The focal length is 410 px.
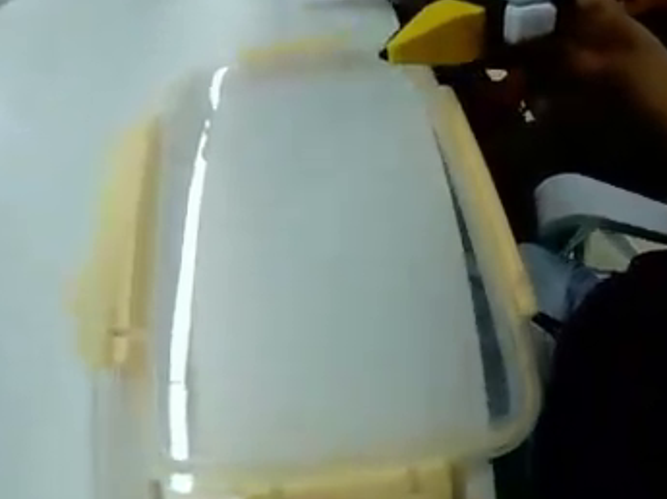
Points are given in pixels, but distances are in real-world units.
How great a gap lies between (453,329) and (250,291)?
0.246 ft

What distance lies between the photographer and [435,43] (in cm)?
14.8

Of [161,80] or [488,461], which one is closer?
[488,461]

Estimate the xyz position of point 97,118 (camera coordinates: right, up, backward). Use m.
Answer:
(-0.139, 0.084, -0.207)

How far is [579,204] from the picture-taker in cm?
37.3

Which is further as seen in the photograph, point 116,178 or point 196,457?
point 116,178

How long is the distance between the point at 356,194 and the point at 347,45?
0.12m

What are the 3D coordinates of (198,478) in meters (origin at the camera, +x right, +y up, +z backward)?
(-0.046, -0.074, -0.114)

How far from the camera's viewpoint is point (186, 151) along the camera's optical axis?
0.18m

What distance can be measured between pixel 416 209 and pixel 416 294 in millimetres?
37

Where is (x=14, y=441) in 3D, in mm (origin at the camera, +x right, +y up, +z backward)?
(-139, -74, -120)

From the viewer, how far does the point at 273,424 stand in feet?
0.41

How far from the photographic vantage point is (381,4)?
9.87 inches

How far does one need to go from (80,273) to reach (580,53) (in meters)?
0.28

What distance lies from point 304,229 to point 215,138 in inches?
2.80

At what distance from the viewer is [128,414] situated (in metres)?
0.13

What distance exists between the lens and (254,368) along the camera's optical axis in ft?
0.44

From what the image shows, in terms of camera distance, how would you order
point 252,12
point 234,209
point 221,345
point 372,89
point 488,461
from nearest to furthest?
point 488,461
point 221,345
point 234,209
point 372,89
point 252,12

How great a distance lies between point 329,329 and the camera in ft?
0.46

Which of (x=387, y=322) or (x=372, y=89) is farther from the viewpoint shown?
(x=372, y=89)

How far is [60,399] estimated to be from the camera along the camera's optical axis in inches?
5.10

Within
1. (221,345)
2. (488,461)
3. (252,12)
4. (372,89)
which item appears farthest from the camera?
(252,12)

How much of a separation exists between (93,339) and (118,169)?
0.09 meters
